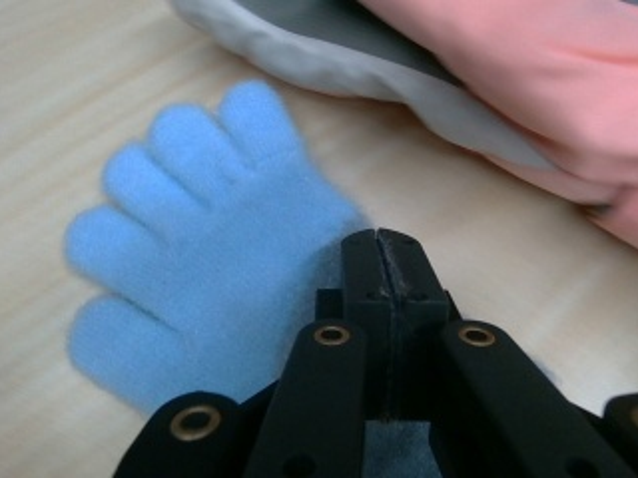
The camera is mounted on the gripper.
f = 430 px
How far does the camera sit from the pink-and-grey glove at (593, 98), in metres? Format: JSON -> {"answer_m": 0.08}
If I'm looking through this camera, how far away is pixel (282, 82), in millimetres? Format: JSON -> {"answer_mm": 144}
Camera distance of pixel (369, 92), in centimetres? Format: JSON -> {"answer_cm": 12}
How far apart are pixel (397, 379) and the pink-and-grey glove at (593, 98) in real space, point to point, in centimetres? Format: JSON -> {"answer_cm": 7}
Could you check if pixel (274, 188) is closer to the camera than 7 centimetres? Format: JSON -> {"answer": false}
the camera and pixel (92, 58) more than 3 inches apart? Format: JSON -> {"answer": true}
